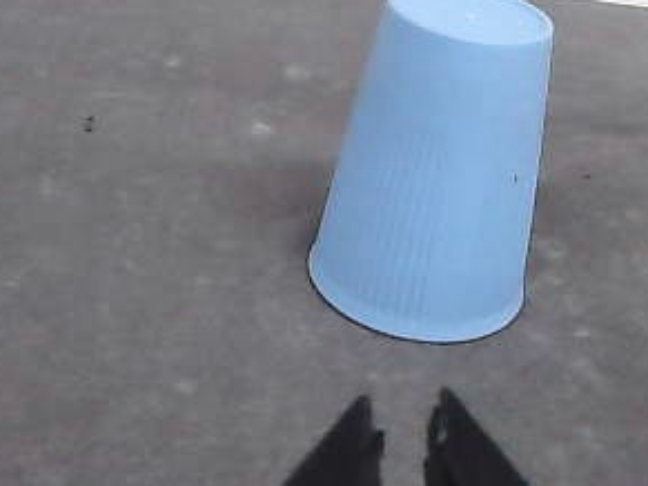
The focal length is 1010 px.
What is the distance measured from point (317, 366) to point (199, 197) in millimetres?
115

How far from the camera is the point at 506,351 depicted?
0.364 metres

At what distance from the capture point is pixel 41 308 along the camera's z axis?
1.160ft

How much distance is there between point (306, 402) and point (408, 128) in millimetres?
94

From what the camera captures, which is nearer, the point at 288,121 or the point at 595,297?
the point at 595,297

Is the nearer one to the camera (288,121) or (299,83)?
(288,121)

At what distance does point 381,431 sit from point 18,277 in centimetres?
27.9

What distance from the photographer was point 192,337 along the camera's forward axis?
13.77 inches

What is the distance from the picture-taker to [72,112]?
1.569ft

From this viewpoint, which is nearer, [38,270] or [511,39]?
[511,39]

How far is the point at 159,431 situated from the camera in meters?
0.311

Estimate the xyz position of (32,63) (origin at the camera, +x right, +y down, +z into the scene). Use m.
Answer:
(-0.146, -0.091, 0.520)

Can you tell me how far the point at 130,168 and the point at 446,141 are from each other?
170mm

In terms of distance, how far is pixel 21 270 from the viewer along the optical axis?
0.370 meters

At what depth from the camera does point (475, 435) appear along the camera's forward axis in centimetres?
11.0

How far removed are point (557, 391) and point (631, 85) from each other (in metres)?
0.309

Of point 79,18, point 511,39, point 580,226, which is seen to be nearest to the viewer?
point 511,39

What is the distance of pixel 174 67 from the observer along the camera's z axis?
0.536 meters

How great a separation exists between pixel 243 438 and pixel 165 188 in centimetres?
15.1

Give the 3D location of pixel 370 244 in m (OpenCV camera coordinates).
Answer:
(0.016, 0.000, 0.352)

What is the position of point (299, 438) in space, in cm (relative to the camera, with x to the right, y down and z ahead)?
(-0.7, 5.9, 31.5)

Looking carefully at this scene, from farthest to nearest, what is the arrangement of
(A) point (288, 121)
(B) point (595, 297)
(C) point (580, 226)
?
(A) point (288, 121)
(C) point (580, 226)
(B) point (595, 297)

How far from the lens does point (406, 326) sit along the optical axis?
0.359 meters
